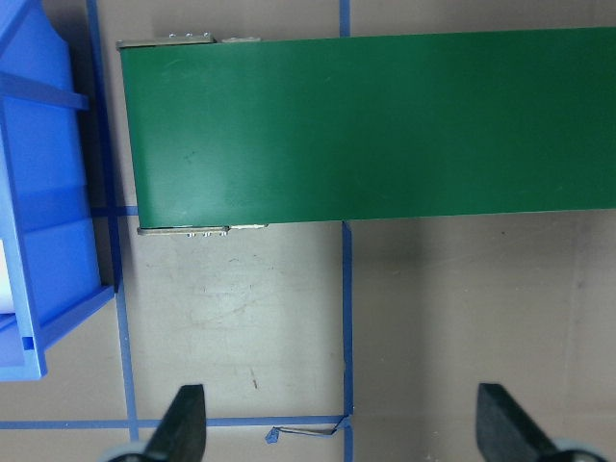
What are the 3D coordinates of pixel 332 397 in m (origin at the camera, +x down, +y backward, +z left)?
(0.181, -0.490, -0.024)

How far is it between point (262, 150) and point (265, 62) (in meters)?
0.071

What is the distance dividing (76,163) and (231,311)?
0.689 ft

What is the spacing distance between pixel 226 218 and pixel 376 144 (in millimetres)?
143

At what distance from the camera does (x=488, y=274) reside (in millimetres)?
467

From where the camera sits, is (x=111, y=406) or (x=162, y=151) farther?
(x=111, y=406)

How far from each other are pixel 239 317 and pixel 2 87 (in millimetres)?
288

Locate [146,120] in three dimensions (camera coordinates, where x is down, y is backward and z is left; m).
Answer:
(-0.094, -0.373, 0.137)

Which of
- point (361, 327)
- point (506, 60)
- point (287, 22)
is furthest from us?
point (361, 327)

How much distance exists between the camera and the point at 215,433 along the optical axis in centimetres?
49.7

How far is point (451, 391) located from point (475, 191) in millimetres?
236

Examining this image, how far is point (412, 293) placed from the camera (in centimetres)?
47.0

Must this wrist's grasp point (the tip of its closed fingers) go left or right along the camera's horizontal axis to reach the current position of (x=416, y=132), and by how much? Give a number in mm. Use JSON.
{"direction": "right", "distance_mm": 76}

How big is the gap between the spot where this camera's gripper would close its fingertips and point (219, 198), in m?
0.256

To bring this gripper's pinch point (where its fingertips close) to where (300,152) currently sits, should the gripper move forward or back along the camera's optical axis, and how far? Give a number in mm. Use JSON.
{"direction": "forward", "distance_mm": 217}

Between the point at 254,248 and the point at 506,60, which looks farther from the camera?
the point at 254,248

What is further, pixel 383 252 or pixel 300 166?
pixel 383 252

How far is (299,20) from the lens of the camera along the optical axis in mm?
424

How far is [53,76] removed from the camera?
38.5 cm

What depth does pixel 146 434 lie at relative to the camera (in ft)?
1.631

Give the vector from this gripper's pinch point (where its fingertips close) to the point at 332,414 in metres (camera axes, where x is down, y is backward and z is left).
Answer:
(0.143, -0.333, -0.012)

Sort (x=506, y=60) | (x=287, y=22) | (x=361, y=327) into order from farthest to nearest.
(x=361, y=327) → (x=287, y=22) → (x=506, y=60)

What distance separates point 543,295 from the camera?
471 millimetres

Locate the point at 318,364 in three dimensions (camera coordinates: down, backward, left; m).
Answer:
(0.142, -0.483, -0.008)

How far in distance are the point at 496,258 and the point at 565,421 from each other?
207 millimetres

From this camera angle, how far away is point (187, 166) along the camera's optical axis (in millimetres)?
379

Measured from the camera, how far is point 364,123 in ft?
1.226
